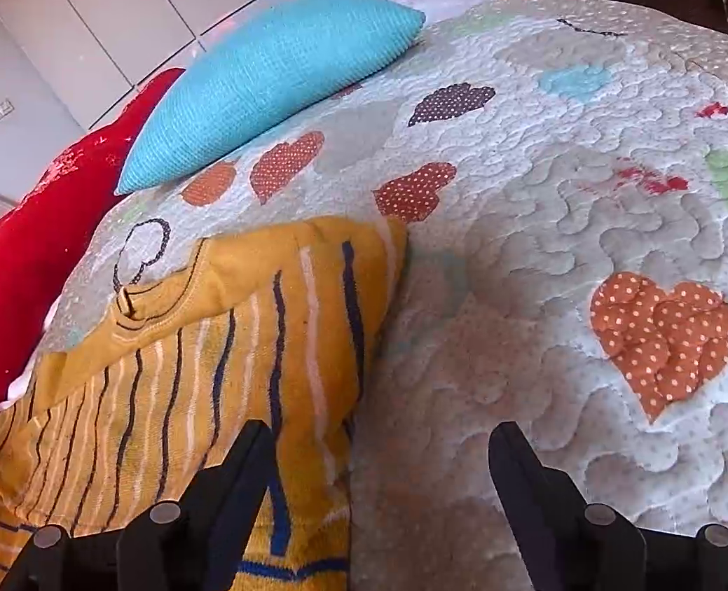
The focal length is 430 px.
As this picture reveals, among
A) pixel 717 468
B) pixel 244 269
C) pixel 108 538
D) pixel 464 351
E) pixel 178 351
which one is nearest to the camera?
pixel 108 538

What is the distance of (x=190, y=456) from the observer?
0.19 m

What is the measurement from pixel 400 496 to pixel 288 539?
0.04 metres

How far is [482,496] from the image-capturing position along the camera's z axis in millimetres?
127

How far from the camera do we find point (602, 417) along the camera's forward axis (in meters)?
0.12

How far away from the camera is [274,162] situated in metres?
0.41

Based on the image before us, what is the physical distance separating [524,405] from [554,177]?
12.9cm

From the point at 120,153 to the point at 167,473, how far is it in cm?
80.2

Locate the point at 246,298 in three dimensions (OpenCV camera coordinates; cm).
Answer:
(-7.3, 0.2, 26.1)

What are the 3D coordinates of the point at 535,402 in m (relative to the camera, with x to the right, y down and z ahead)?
(0.060, 0.037, 0.139)

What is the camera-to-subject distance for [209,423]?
0.638 ft

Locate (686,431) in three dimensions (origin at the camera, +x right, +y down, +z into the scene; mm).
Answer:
(102, 42, 103)

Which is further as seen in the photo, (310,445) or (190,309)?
(190,309)

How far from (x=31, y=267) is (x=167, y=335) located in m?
0.51

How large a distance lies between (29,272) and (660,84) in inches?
32.41

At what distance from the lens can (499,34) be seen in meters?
0.38

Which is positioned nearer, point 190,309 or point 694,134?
point 694,134

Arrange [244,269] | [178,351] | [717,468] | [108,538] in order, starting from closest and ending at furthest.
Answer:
[108,538]
[717,468]
[178,351]
[244,269]

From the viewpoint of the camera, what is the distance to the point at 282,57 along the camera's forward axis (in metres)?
0.43

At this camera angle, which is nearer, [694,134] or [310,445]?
[310,445]

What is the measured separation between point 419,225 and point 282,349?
0.11 meters

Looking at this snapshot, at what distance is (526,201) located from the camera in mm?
206

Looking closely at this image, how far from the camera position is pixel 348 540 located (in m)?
0.14
